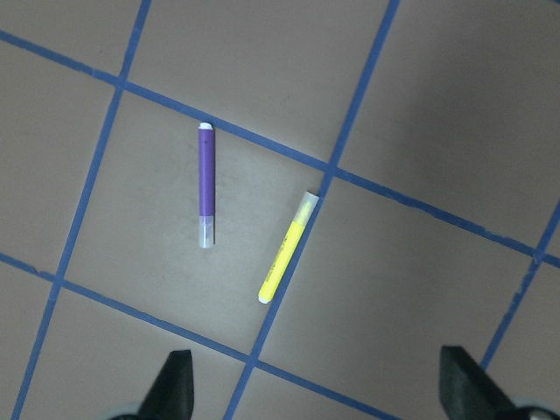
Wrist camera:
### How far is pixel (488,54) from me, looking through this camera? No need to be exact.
40 cm

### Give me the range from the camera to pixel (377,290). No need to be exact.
45 cm

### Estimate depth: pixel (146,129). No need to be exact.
44 cm

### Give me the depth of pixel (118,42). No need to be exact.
42 cm

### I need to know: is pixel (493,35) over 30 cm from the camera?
Yes

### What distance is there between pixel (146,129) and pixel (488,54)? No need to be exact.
36 cm

